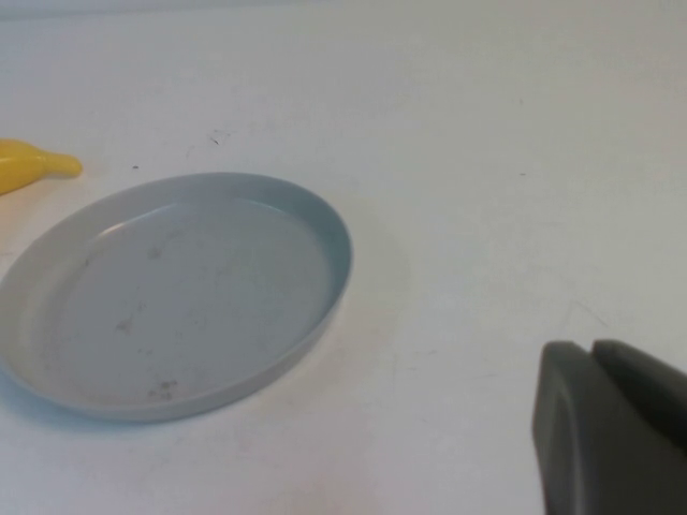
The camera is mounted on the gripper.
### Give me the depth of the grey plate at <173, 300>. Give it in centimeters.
About 35.6 centimeters.

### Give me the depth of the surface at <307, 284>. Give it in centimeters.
About 35.6 centimeters.

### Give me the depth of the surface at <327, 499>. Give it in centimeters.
About 26.0 centimeters.

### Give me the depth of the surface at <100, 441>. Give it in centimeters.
About 29.2 centimeters.

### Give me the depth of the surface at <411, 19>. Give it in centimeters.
About 64.2 centimeters.

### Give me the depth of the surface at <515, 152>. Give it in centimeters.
About 44.1 centimeters.

